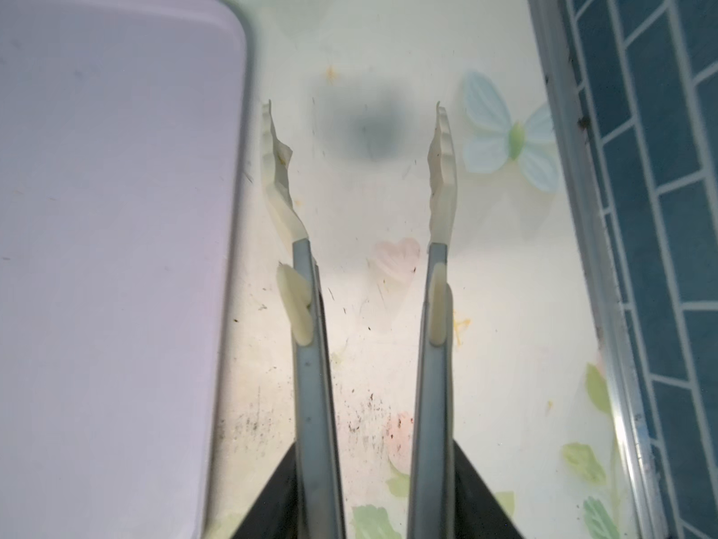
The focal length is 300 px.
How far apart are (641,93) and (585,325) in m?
0.196

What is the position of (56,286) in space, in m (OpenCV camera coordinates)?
(-0.204, 0.011, 0.212)

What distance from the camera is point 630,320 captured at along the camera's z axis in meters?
0.292

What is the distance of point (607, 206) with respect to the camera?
1.002 ft

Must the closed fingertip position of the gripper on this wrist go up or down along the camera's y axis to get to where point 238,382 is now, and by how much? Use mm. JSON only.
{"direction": "down", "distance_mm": 22}

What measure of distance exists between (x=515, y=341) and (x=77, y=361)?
316 mm

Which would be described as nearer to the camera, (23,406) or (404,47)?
(23,406)

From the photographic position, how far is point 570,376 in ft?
0.781

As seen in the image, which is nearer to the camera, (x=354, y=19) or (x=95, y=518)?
(x=95, y=518)

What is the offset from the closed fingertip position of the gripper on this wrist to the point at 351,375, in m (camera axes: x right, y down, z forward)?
(-0.008, 0.020, 0.131)

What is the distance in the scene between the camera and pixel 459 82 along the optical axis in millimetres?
260

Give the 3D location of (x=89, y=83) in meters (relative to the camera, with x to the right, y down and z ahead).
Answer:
(-0.193, -0.124, 0.231)

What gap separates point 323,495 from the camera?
66 mm

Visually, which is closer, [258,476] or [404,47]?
[258,476]

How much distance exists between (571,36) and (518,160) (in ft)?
0.598

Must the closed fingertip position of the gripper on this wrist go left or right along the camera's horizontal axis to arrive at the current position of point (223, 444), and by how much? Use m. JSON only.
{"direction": "left", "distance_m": 0.097}

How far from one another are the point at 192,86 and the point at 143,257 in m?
0.124

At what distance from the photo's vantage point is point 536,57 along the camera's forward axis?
0.270 meters

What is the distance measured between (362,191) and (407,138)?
2.22 inches

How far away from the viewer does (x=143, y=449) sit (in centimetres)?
20.4

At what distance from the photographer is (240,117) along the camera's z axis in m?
0.238

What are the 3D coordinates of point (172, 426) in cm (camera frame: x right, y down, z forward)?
(-12.6, 10.0, 20.7)

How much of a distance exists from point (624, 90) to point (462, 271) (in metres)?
0.224

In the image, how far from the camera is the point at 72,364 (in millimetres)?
207

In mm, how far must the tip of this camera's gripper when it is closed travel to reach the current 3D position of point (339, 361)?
133
